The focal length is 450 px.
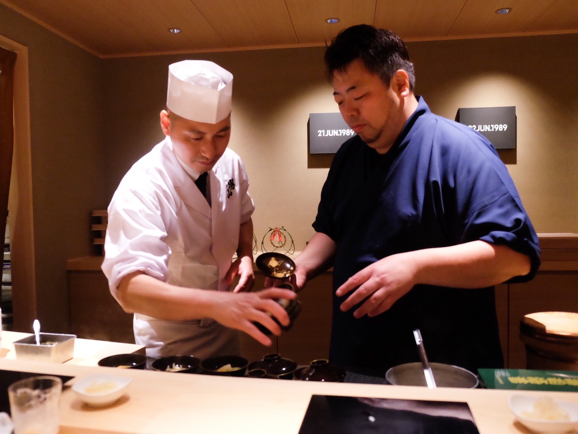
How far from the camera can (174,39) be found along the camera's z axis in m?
3.59

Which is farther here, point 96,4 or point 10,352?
point 96,4

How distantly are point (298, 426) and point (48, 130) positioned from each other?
3.18m

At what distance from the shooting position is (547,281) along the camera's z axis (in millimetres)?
3121

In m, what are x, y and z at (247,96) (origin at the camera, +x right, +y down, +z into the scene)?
(-0.35, -1.01, 3.83)

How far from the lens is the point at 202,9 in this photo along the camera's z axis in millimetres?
3011

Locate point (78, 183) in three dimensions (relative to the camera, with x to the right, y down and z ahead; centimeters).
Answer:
(-171, -27, 367)

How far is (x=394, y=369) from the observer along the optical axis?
46.0 inches

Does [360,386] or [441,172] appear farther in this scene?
[441,172]

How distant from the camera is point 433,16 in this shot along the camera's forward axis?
3175 mm

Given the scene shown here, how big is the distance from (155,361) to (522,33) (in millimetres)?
3594

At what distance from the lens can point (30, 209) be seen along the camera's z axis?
123 inches

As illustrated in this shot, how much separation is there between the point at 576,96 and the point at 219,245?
3194 millimetres

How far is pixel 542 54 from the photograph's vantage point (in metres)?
3.53

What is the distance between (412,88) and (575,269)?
7.31 ft

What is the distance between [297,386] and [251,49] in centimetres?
328

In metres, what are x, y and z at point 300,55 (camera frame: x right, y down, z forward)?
(0.09, -1.33, 3.75)

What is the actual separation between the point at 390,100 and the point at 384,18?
1.97m

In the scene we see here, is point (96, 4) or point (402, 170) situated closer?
point (402, 170)

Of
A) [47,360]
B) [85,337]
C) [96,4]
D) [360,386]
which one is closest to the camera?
[360,386]

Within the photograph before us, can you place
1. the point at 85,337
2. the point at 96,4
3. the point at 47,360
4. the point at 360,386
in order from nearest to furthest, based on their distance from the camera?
the point at 360,386 < the point at 47,360 < the point at 96,4 < the point at 85,337

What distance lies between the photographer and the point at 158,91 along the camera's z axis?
13.0 ft

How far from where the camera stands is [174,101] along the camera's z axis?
1.52 metres
